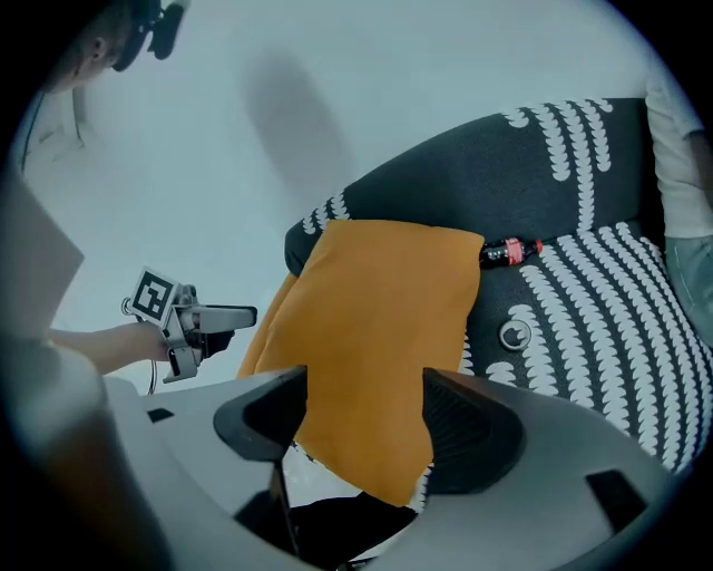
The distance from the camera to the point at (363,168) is 0.396 m.
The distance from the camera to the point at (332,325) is 0.285 m.
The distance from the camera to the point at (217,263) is 0.872 m.
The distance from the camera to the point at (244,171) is 0.454 m.
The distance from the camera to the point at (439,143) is 0.282 m.
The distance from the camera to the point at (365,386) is 0.232 m.
